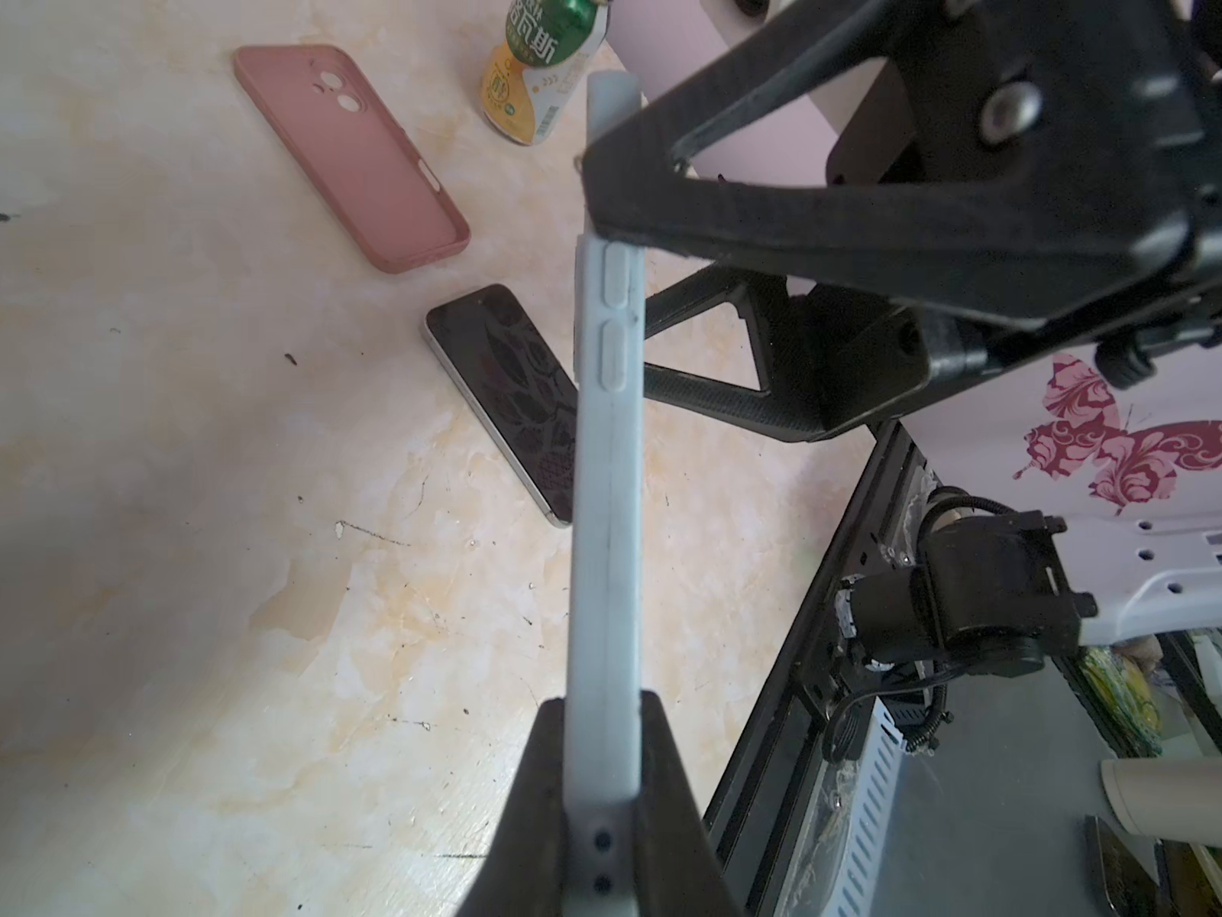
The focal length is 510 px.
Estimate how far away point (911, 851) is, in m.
0.37
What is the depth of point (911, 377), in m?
0.12
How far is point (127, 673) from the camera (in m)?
0.18
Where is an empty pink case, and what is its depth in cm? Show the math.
Position in the image: (349, 151)
Opposite edges: (278, 46), (433, 261)
Span in pixels = √((433 - 278)² + (261 - 46)²) = 265 px
Physical span ≈ 16.0 cm
Distance = focal length × physical span / span in pixels = 510 × 16.0 / 265 = 30.8 cm
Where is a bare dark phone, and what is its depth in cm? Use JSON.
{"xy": [505, 396], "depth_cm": 31.3}
